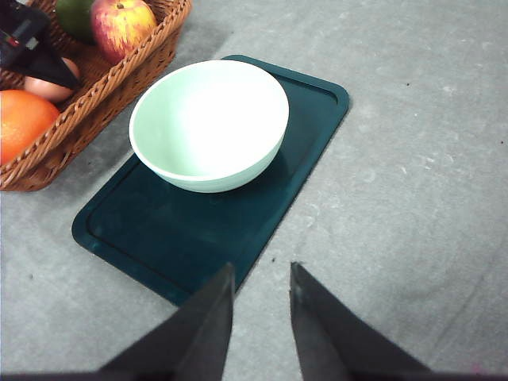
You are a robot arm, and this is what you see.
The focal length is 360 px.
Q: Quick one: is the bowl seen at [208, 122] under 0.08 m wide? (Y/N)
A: N
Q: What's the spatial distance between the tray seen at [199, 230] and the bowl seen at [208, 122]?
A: 11.0 cm
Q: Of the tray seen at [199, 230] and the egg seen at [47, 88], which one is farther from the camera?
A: The egg
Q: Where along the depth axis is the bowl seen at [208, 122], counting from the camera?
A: 35.3 cm
